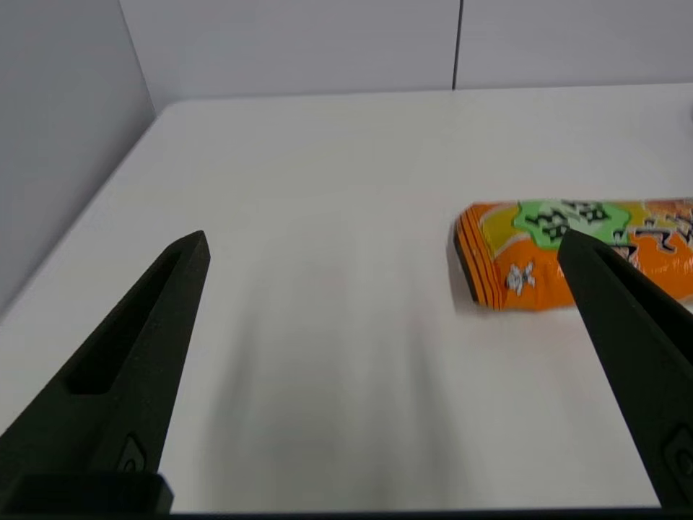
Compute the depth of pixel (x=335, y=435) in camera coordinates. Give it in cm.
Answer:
24.5 cm.
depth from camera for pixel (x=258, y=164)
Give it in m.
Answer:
0.479 m.
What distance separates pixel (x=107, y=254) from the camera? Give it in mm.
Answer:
378 mm.
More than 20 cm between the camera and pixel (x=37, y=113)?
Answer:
Yes.
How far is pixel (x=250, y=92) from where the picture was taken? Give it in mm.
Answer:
617 mm.
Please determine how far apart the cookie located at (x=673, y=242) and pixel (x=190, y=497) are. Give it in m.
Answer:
0.312 m.
